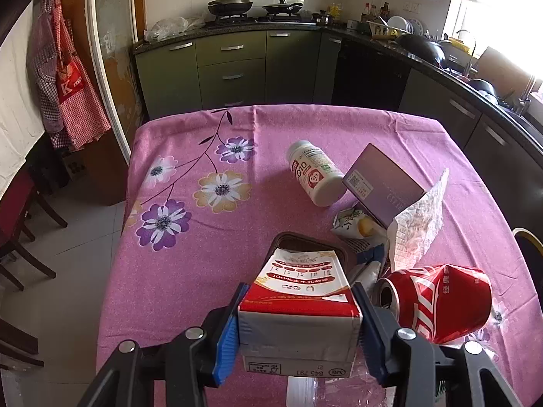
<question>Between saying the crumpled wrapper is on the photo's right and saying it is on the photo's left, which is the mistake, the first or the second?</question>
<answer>the second</answer>
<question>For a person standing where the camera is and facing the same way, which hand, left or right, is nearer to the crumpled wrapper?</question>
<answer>right</answer>
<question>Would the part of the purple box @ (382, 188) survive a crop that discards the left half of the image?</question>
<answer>yes</answer>
